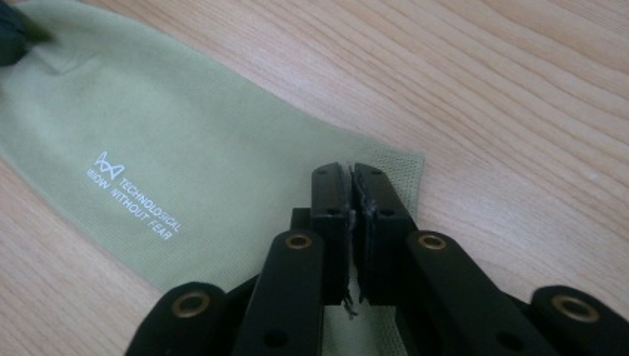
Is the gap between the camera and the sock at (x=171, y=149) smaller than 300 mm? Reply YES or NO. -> YES
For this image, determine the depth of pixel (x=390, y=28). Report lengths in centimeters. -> 13.9 cm
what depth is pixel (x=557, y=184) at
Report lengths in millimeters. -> 118 mm
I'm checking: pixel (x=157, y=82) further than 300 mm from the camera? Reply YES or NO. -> NO
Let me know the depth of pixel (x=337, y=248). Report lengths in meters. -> 0.076 m
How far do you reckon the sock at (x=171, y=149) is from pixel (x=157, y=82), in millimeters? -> 30 mm
